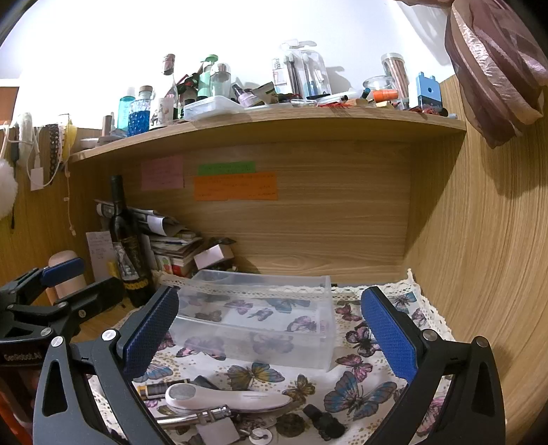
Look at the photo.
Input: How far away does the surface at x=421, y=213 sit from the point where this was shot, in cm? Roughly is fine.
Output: 38cm.
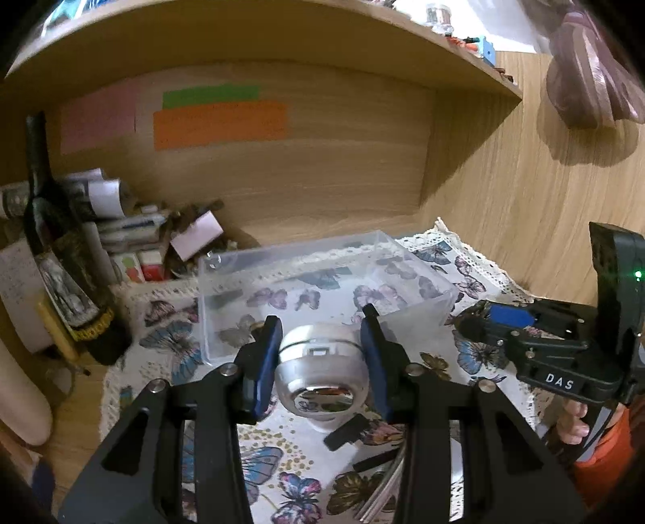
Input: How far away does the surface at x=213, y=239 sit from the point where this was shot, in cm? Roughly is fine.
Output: 32cm.
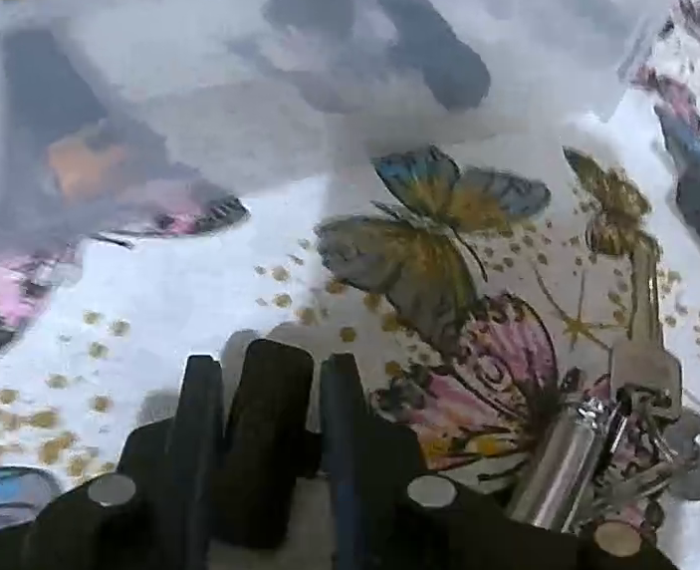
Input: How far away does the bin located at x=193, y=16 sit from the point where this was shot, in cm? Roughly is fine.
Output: 10cm.
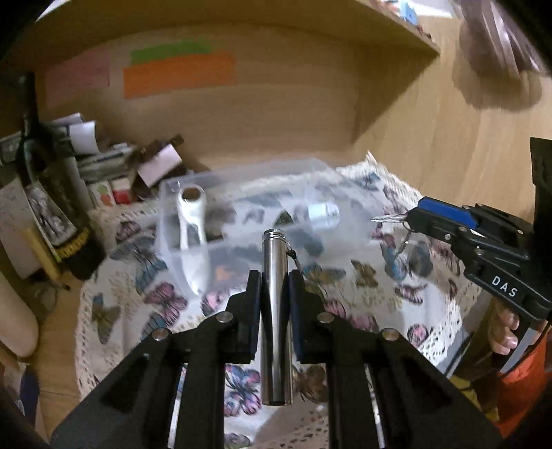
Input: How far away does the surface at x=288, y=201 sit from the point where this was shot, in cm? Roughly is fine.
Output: 38cm.
